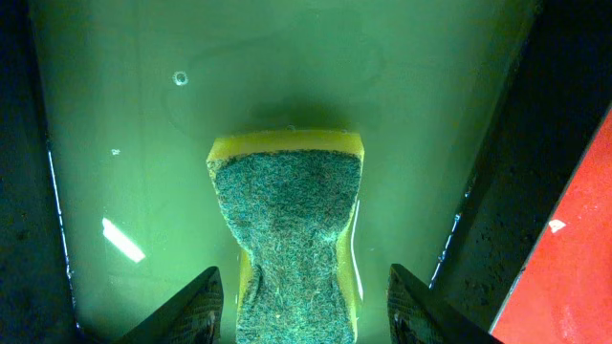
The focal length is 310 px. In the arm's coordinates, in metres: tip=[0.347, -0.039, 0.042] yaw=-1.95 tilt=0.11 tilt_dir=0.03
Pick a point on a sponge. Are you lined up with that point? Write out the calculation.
Sponge: at (285, 173)
Spot straight below the gripper: (306, 248)
Error right in the picture ~ -0.007 m
Error up in the picture ~ 0.029 m
Picture right, in the arm's axes = (cos(yaw), sin(yaw)) = (cos(-1.95), sin(-1.95)) = (-0.370, -0.929)
Picture up, in the arm's axes = (-sin(yaw), cos(yaw)) = (0.929, -0.370)
Move = error right * picture right + error up * picture up = -0.007 * (-0.370, -0.929) + 0.029 * (0.929, -0.370) = (0.030, -0.004) m
Goal = tip + move = (0.347, -0.039) + (0.030, -0.004) = (0.377, -0.043) m
Length of the move = sqrt(0.030**2 + (-0.004)**2) = 0.030 m
Lined up (within 0.02 m)? 0.030 >= 0.02, so no
